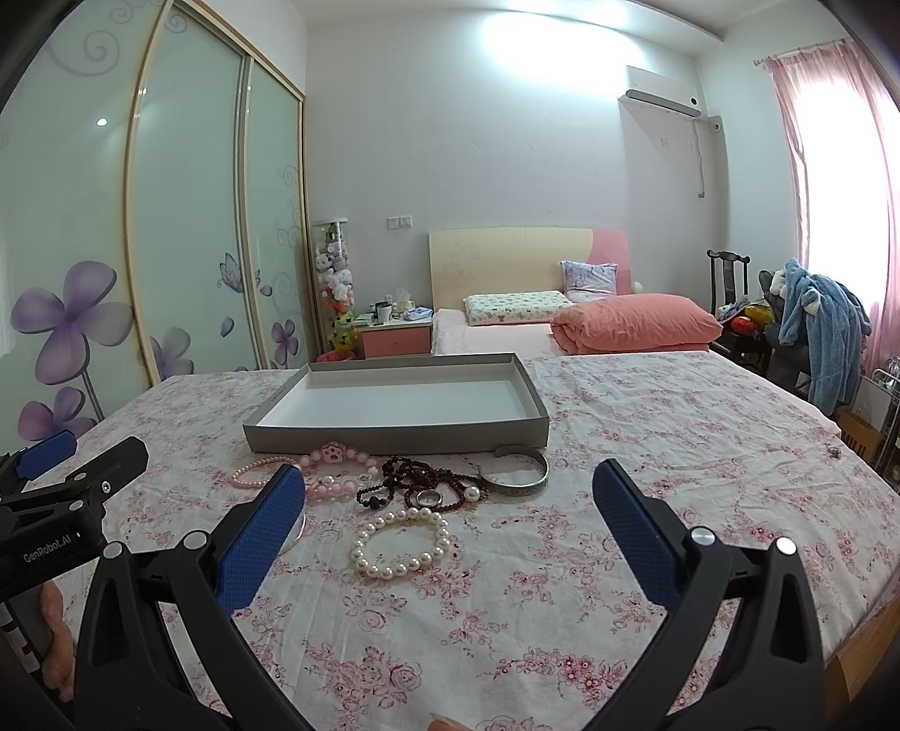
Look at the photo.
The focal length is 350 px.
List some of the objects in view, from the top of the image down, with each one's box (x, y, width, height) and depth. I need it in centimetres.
- blue white pillow: [561, 261, 57, 42], 220.1 cm
- green patterned pillow: [465, 290, 108, 36], 198.8 cm
- pink folded quilt: [551, 294, 171, 61], 121.3 cm
- pink nightstand: [358, 318, 73, 41], 216.3 cm
- grey shallow box: [244, 354, 306, 101], 43.6 cm
- pink bead bracelet: [230, 442, 149, 59], 27.8 cm
- silver bangle: [478, 445, 72, 51], 27.3 cm
- white pearl bracelet: [350, 507, 101, 73], 22.0 cm

